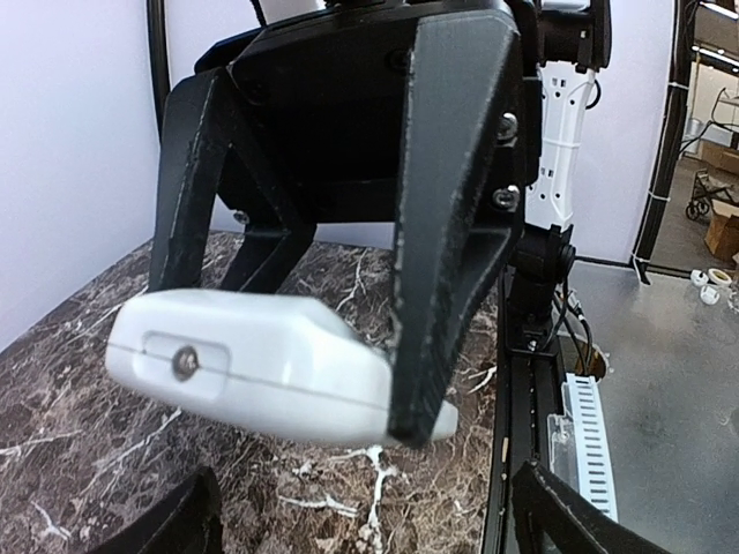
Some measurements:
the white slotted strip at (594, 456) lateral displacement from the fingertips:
0.230 meters right
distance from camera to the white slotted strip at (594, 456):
0.320 meters
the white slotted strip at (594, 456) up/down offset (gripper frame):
0.205 meters down
